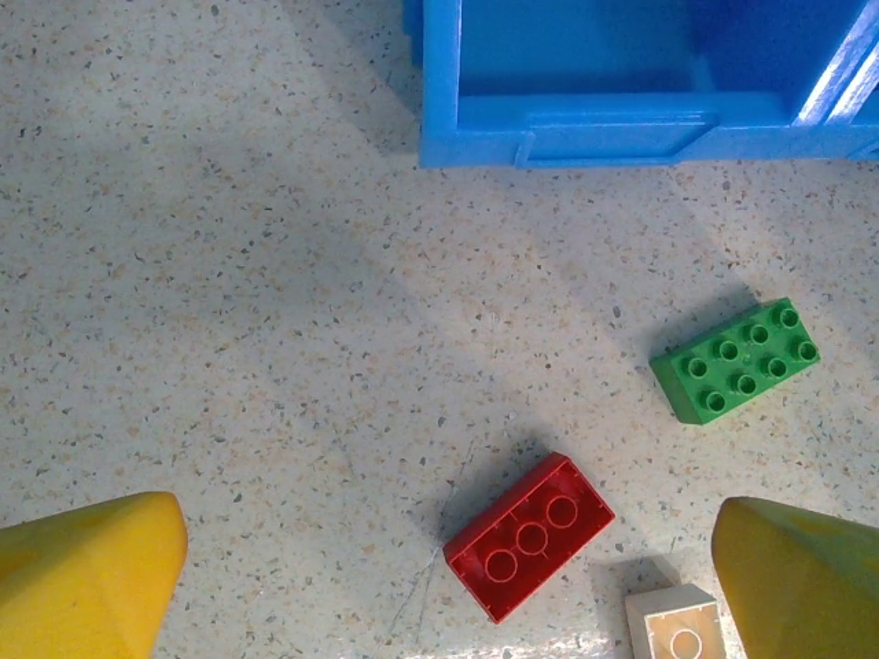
> Which way should I push the green lego at x=761, y=349 to get it closer to the red lego at x=541, y=522: right or left, from the camera's view?
A. right
B. left
B
> From the camera's view, to which side is the gripper displaced from the green lego at x=761, y=349, right or left?
A. left
B. right
A
